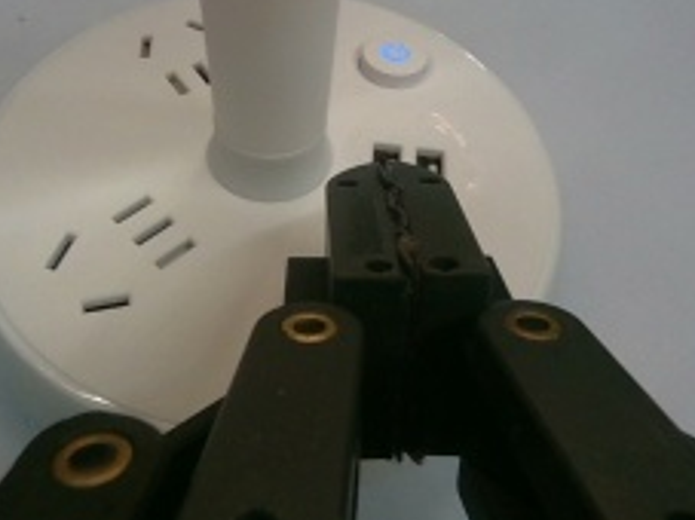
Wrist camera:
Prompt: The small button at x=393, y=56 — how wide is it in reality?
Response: 16 mm.

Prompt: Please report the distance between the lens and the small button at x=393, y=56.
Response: 149 mm.

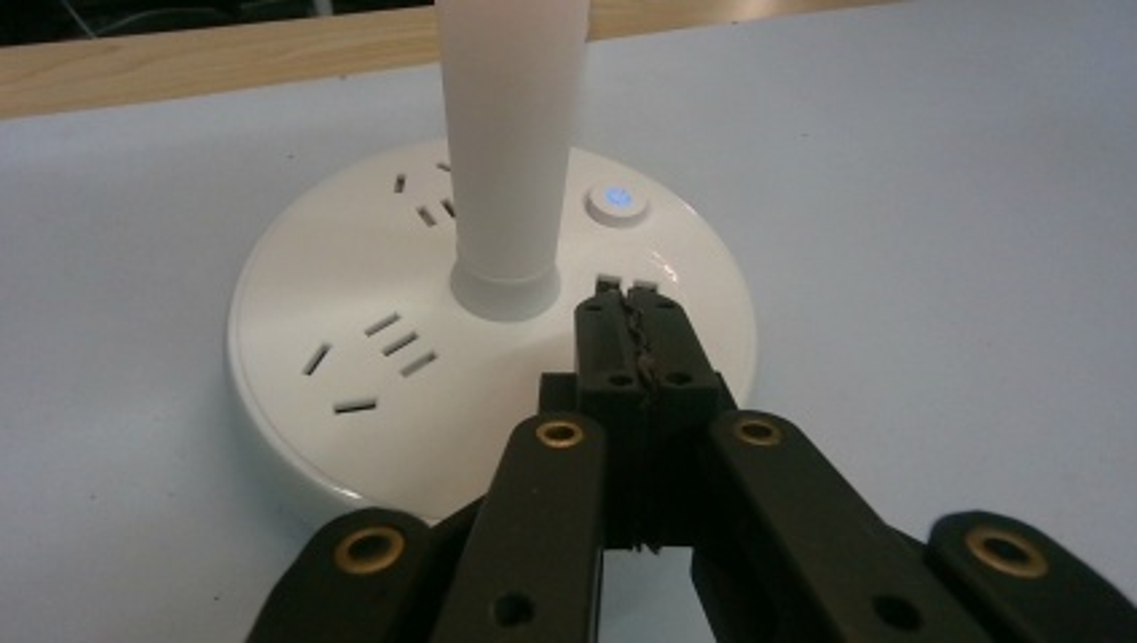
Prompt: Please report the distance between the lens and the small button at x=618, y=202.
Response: 149 mm.

